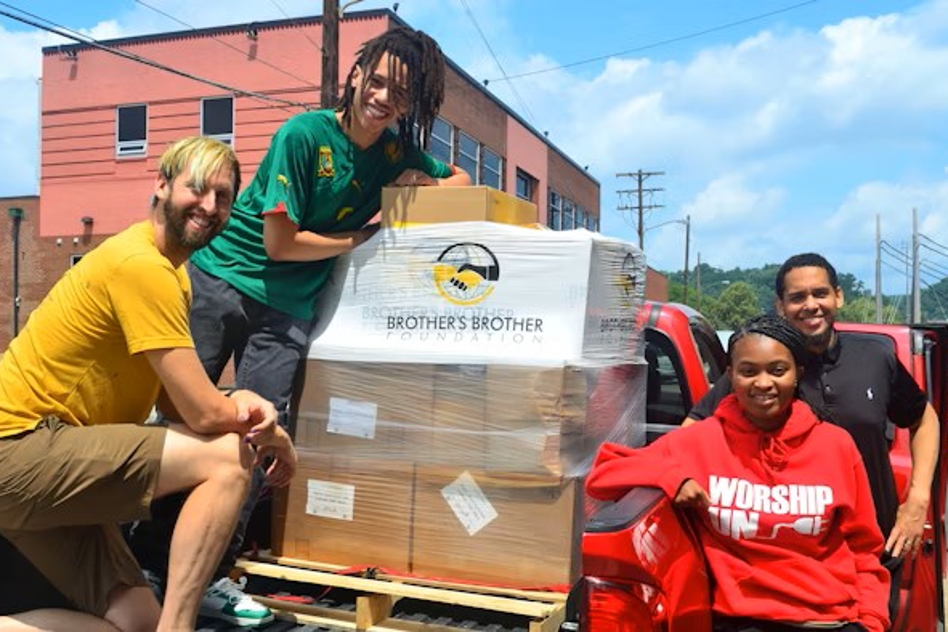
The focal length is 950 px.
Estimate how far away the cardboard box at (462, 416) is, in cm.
278.5
